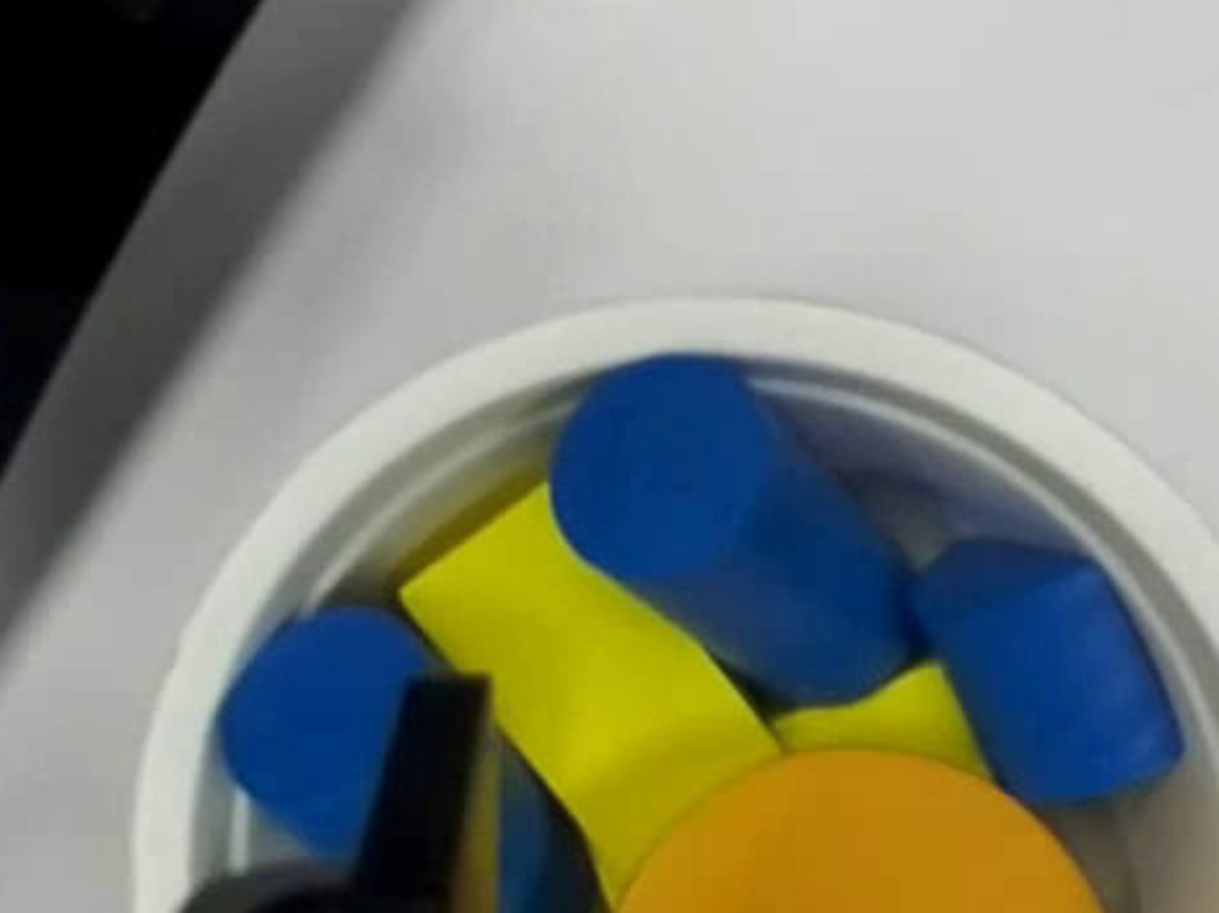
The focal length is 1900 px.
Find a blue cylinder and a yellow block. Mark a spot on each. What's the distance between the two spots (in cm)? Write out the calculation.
Blue cylinder: pixel (693, 501), depth ≈ 22.7 cm
Yellow block: pixel (623, 714), depth ≈ 25.5 cm
Gap in the image plane ≈ 2.9 cm
Depth gap = 25.5 - 22.7 = 2.8 cm
Distance = √(gap in the image plane² + depth gap²) = √(2.9² + 2.8²) = 4.0 cm
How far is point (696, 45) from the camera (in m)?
0.29
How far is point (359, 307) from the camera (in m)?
0.30
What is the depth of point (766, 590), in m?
0.24
